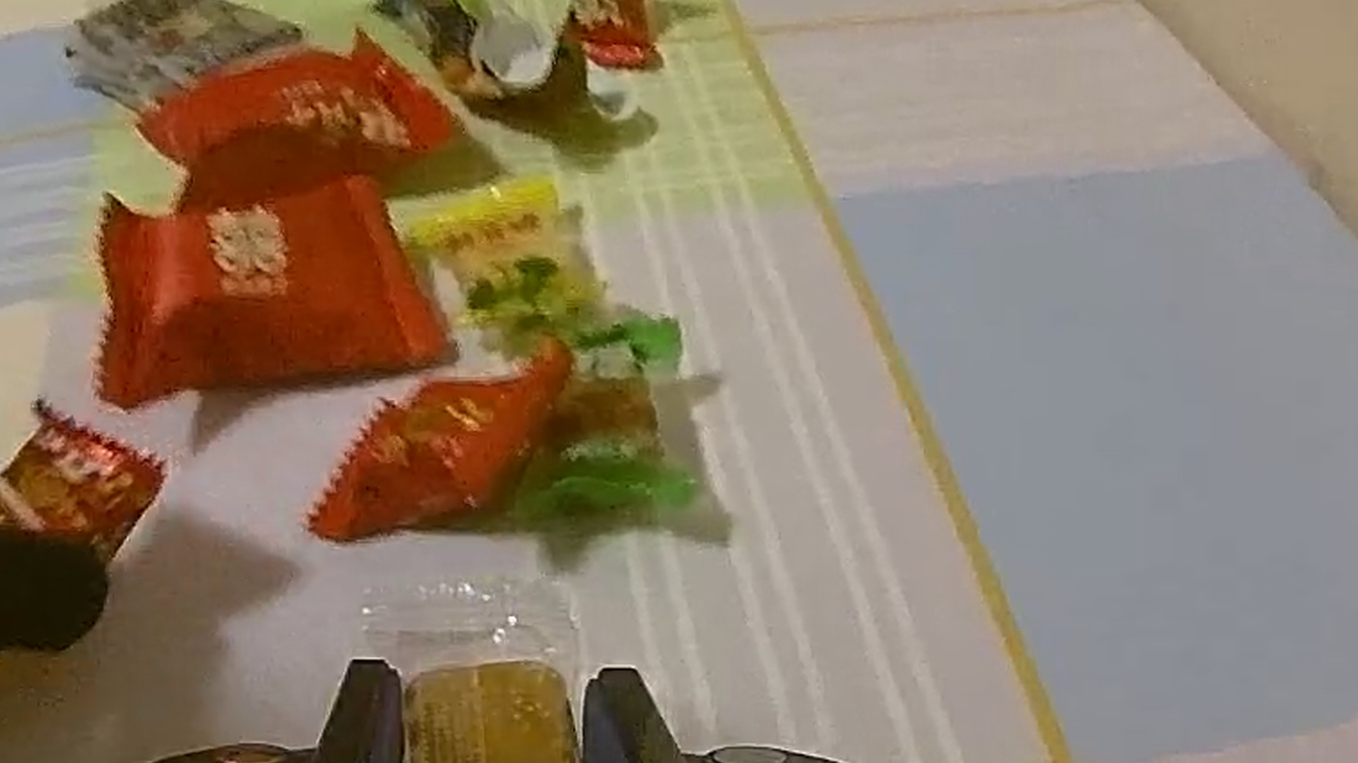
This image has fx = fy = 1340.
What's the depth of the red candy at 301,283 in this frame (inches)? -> It's 10.2 inches away.
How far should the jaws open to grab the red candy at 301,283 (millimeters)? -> I'd say 35 millimeters.
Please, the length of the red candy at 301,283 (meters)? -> I make the red candy at 301,283 about 0.064 meters.
